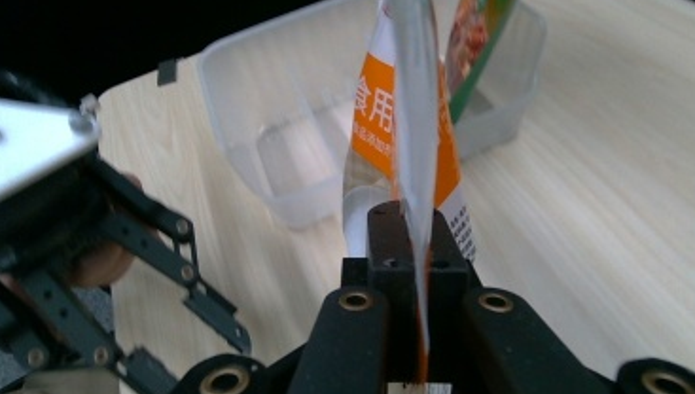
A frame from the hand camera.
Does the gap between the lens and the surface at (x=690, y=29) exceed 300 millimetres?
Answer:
Yes.
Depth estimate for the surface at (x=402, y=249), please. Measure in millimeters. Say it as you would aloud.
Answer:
Eighty-three millimetres.
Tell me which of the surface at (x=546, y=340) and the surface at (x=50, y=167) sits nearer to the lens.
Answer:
The surface at (x=546, y=340).
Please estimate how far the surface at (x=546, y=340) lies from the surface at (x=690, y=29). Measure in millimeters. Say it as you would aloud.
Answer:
Four hundred seventy-seven millimetres.
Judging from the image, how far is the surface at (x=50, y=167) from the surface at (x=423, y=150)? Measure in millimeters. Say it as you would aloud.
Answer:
One hundred forty-two millimetres.
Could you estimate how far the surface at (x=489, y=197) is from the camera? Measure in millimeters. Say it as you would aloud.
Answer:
Three hundred ten millimetres.
